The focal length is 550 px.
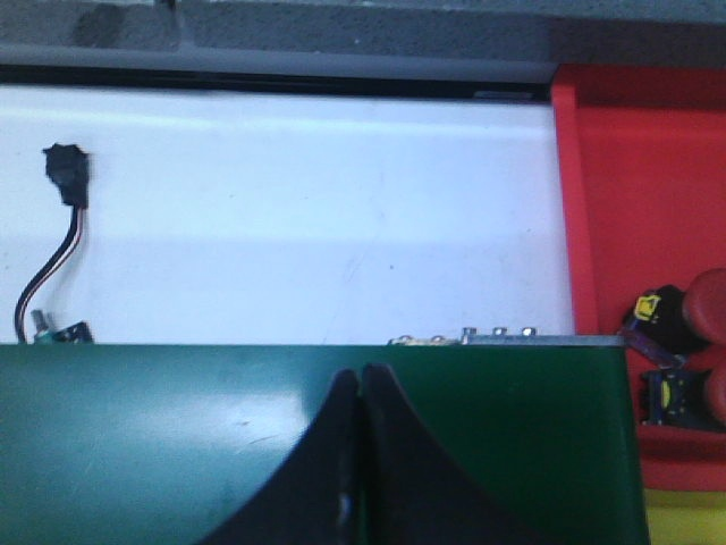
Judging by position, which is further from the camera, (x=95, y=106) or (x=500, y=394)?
(x=95, y=106)

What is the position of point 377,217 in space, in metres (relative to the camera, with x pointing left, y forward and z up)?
(-0.006, 0.345, 0.027)

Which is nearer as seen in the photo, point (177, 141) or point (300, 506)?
point (300, 506)

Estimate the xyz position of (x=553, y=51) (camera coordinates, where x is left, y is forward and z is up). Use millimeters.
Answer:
(-101, 305, 114)

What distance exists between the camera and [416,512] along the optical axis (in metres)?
0.066

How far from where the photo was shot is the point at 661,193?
0.351 metres

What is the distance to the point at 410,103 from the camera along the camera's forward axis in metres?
0.369

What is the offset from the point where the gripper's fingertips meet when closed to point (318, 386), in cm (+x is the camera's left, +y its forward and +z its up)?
(2.2, 13.0, -2.4)

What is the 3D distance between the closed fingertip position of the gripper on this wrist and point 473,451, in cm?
14.1

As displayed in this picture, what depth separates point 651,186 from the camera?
0.352 meters

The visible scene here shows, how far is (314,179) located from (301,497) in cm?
29.5

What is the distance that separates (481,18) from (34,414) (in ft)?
0.913

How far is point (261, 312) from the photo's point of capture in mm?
323

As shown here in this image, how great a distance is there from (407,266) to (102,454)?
0.186m

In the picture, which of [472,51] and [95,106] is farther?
[95,106]

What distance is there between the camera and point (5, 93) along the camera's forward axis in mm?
360

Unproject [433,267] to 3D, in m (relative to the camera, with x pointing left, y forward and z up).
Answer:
(-0.040, 0.336, -0.004)

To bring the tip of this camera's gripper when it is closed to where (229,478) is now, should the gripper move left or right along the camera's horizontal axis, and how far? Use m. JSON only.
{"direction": "left", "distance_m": 0.059}

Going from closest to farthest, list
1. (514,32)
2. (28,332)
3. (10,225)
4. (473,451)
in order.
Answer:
(473,451), (514,32), (28,332), (10,225)

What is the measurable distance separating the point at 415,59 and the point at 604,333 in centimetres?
19.1

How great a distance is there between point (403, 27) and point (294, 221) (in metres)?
0.127

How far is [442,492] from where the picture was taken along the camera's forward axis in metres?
0.071

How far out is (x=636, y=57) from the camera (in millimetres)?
308

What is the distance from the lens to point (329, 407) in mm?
94

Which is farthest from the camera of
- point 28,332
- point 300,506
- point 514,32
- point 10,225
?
point 10,225

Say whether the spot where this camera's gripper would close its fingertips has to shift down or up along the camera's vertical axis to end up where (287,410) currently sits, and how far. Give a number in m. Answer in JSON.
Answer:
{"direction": "down", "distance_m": 0.034}

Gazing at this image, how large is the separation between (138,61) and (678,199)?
348 millimetres
